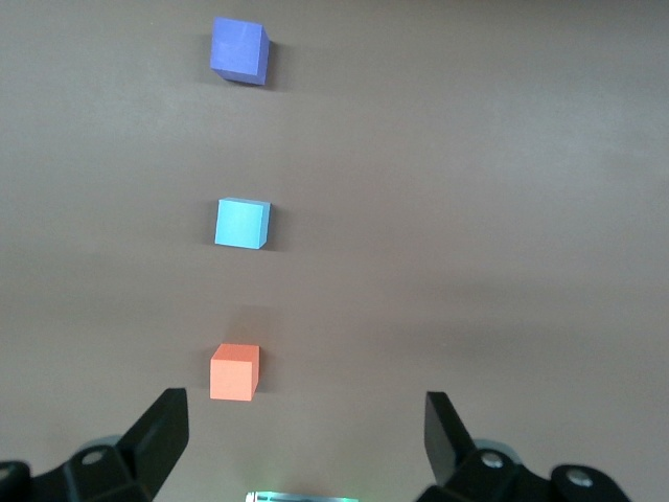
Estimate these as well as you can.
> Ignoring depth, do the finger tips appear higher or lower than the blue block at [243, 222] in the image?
Lower
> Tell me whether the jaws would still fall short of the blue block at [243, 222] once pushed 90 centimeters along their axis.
No
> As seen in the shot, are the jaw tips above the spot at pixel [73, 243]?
No
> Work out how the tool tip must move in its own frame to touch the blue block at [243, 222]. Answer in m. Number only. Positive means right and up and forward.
[-0.111, 0.056, 0.387]
